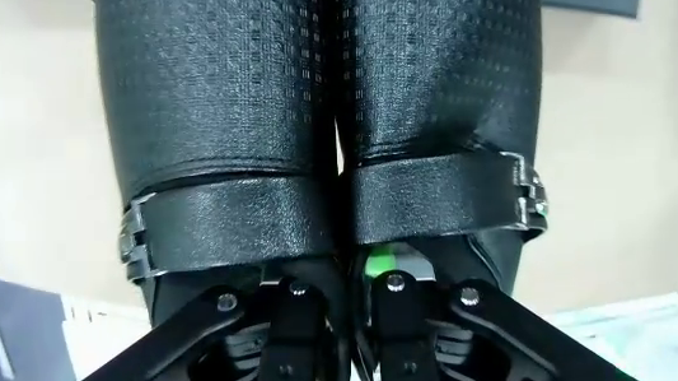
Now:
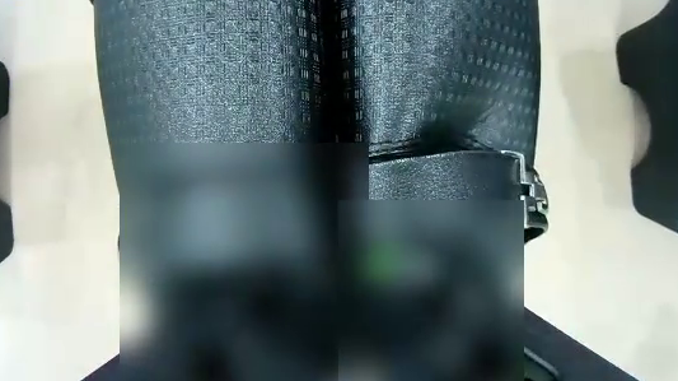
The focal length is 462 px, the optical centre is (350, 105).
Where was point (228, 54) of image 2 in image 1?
moved
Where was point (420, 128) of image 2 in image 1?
moved
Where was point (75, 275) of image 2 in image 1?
out of view
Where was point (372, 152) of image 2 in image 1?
moved
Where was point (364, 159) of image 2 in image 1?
moved
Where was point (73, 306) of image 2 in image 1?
hidden
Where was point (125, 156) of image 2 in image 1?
on the gripper
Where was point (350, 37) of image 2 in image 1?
moved
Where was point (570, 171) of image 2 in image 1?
out of view
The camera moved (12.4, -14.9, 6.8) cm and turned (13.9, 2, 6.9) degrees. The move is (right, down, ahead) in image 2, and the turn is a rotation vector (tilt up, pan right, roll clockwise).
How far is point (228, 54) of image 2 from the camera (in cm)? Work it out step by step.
Same point in image 1: it moved, so can't triangulate
Depth by eye ≈ 10.2 cm
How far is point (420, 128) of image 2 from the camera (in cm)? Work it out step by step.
Same point in image 1: it moved, so can't triangulate
Depth by eye ≈ 10.7 cm
